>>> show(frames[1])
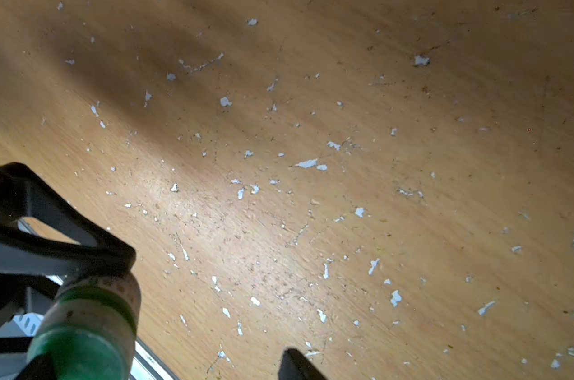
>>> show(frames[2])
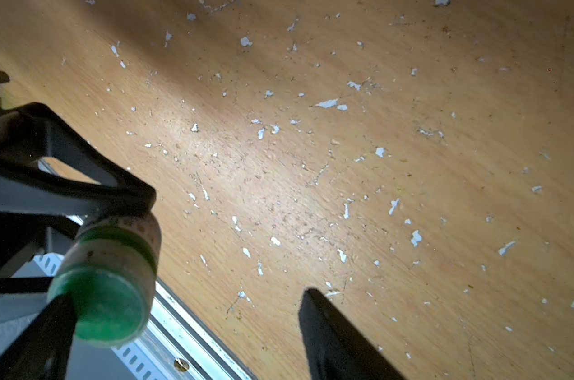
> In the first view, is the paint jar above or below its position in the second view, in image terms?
Below
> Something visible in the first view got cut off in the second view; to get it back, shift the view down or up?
Up
